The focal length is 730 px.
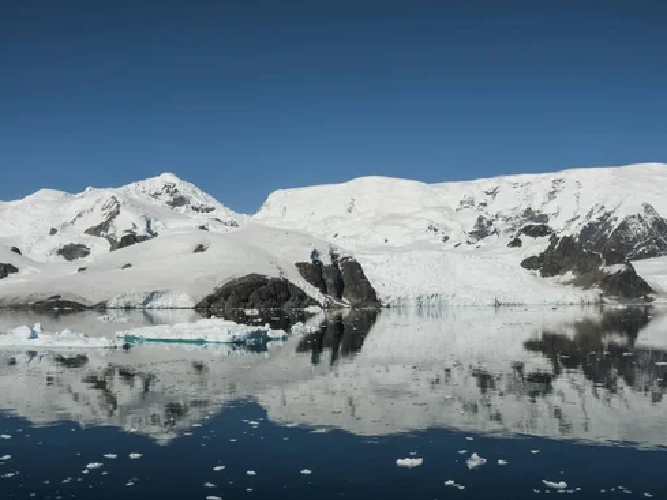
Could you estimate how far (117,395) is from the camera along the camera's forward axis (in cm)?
2417

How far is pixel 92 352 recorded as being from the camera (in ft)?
121

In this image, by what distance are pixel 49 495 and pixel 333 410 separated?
972 centimetres

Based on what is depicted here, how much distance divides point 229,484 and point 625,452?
9.36 metres

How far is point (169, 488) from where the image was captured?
14.6 metres

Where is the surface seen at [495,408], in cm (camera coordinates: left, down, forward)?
(-500, 488, 2257)

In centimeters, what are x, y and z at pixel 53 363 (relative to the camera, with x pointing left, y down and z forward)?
(1260, 511, 3259)

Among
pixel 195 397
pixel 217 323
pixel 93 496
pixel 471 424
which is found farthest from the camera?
pixel 217 323

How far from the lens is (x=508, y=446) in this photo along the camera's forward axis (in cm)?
1806

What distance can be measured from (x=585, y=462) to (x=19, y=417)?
1532cm

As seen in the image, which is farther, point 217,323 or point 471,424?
point 217,323

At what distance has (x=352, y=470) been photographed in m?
15.9

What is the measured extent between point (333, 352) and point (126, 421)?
1857 cm

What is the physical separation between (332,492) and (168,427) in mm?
6948

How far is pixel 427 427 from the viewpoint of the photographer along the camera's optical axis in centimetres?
2002

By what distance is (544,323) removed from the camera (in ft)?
202

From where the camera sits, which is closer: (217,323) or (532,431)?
(532,431)

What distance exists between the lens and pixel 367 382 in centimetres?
2764

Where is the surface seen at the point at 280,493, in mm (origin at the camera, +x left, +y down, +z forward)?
(1053, 4826, 14402)

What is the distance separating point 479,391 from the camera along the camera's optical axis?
1005 inches

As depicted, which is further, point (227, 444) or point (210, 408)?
point (210, 408)

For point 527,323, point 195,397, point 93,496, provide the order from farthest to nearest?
1. point 527,323
2. point 195,397
3. point 93,496

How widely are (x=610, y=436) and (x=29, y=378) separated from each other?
68.4 ft
